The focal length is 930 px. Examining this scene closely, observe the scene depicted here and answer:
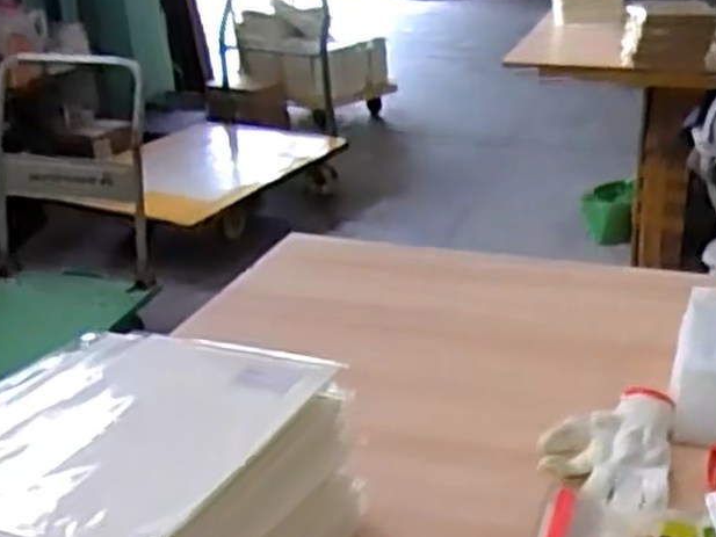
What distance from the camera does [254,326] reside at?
1241mm

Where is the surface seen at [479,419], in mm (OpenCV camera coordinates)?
(141, 174, 1053)

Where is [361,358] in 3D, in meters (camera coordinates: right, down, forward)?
(0.007, 0.116, 1.180)

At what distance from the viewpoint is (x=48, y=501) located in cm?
82.8

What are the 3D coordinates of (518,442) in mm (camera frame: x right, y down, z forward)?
(174, 189, 986)

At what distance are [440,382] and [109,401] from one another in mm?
407

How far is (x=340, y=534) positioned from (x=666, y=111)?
6.990 ft

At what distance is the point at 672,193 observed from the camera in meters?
2.723

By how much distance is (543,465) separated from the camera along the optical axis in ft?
2.947

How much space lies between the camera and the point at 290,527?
30.13 inches

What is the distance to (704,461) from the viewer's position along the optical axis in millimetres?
887

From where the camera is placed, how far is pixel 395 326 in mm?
1236

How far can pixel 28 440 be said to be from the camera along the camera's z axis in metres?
0.838

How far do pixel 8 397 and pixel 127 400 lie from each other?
9.8 centimetres

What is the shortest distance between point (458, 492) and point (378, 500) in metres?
0.078

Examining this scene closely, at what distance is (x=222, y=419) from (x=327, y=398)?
4.64 inches

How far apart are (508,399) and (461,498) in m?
0.224

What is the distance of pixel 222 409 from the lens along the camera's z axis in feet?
2.853
